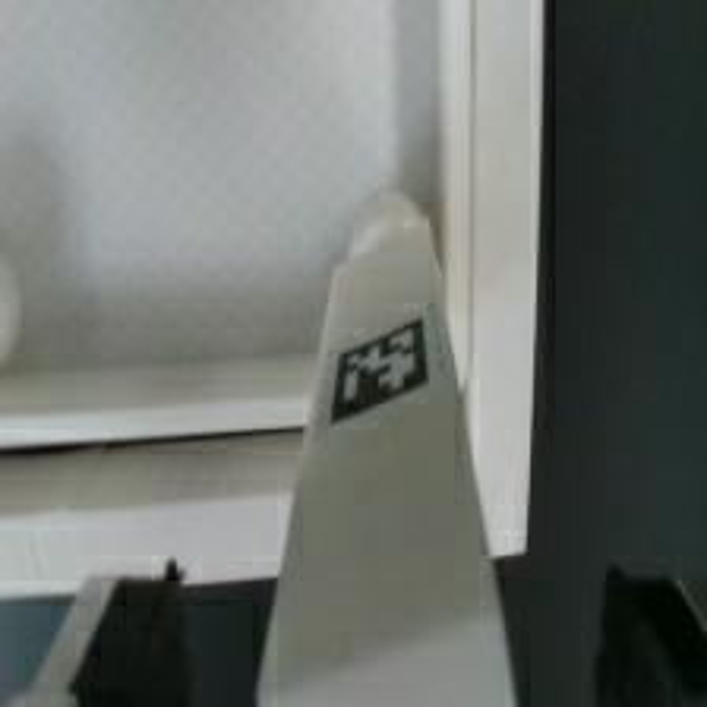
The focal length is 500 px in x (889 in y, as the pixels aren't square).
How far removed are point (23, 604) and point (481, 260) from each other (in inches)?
8.67

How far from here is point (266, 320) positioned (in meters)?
0.20

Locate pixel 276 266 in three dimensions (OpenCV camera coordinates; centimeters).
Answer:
(-3.2, -1.8, 19.4)

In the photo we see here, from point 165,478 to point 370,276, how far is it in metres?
0.10

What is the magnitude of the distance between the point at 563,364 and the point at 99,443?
195 millimetres

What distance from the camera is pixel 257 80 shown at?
0.18 meters

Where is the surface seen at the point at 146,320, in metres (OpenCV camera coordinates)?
(-0.084, -0.006, 0.198)

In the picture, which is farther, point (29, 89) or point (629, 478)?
point (629, 478)

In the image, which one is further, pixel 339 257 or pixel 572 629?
pixel 572 629

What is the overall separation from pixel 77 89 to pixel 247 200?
0.211 feet

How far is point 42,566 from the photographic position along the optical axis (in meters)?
0.19

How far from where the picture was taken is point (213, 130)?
0.604 feet

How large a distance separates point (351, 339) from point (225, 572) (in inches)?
3.78

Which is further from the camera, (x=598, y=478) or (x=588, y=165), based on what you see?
(x=598, y=478)

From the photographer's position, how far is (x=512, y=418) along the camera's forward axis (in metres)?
0.18

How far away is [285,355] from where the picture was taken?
0.658 feet

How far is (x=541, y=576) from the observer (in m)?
0.22

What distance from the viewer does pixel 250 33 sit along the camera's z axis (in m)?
0.18

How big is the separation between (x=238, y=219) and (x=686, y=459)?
0.634ft

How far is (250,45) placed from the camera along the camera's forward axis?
17.8 cm

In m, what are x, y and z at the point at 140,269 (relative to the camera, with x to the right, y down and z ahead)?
(-0.085, -0.017, 0.195)
